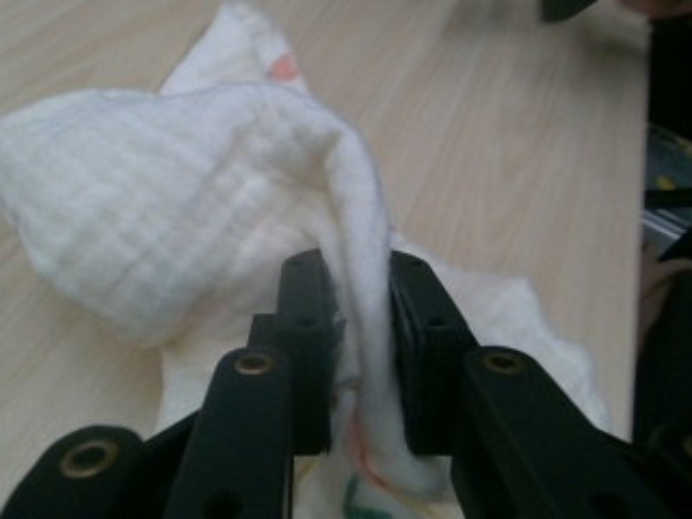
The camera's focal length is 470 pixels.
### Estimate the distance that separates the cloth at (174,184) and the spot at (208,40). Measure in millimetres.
It's about 126 mm.

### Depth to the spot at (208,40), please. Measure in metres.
I'd estimate 0.203 m.

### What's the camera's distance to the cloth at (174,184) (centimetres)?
Maybe 10.8 cm.

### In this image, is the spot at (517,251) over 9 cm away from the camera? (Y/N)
Y

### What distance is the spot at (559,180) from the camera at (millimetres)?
Somewhere near 246 mm.

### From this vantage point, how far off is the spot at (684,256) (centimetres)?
Its depth is about 45.8 cm.

